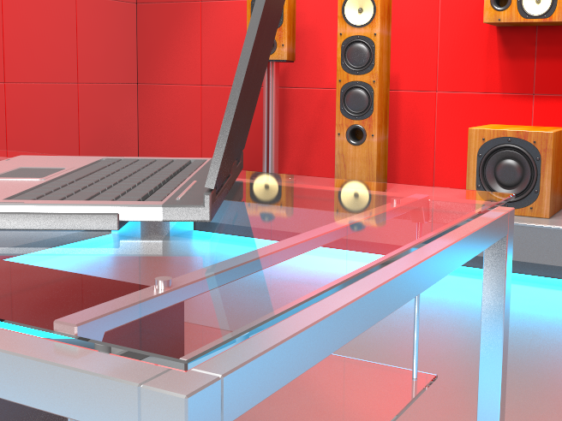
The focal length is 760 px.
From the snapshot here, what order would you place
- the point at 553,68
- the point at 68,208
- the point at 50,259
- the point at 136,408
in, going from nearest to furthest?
the point at 136,408 → the point at 50,259 → the point at 68,208 → the point at 553,68

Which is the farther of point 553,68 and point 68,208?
point 553,68

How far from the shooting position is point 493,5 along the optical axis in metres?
3.41

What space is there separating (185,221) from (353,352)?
69.5 inches

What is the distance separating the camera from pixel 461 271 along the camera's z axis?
3.21 m

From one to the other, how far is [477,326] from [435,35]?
185 centimetres

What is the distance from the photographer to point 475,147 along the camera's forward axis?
317 centimetres

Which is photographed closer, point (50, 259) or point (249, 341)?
point (249, 341)

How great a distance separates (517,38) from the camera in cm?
360

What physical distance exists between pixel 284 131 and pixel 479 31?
4.12 ft

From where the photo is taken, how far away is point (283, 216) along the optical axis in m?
0.65

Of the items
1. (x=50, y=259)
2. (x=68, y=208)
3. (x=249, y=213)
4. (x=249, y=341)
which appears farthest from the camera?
(x=249, y=213)

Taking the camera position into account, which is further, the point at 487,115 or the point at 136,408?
the point at 487,115

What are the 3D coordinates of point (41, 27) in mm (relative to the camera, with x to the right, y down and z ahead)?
(-1293, -993, 4190)

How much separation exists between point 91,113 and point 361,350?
2836mm

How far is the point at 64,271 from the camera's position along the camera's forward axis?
0.46 meters

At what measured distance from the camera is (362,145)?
3523 mm

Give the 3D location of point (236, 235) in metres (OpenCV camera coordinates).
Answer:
(-0.03, 0.02, 0.56)

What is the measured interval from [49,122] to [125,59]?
28.0 inches

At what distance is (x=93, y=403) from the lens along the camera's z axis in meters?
0.35

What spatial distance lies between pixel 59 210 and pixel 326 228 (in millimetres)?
200

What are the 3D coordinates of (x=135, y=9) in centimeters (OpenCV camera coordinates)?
(-91, -126, 479)

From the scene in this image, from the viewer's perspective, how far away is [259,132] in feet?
14.6
